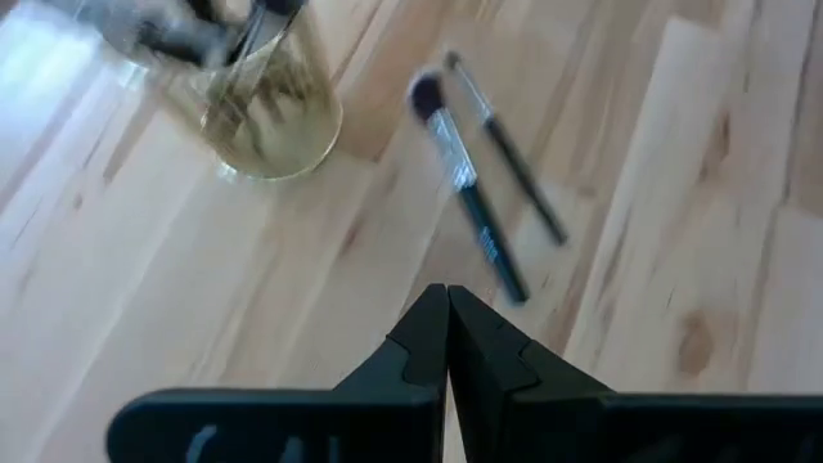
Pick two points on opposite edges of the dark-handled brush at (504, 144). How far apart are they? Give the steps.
Real size ≈ 13.6 cm
Endpoints: (447, 52), (565, 242)
Apparent size = √((565 − 447)² + (242 − 52)²) = 224 px
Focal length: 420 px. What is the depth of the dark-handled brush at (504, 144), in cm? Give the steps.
Distance from the camera = focal length × real size / apparent size = 420 × 13.6 / 224 = 25.5 cm
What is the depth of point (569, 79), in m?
0.26
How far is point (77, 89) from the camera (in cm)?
24.4
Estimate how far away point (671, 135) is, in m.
0.25
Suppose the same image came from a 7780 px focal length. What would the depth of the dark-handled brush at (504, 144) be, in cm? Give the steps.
Distance from the camera = focal length × real size / apparent size = 7780 × 13.6 / 224 = 472.4 cm
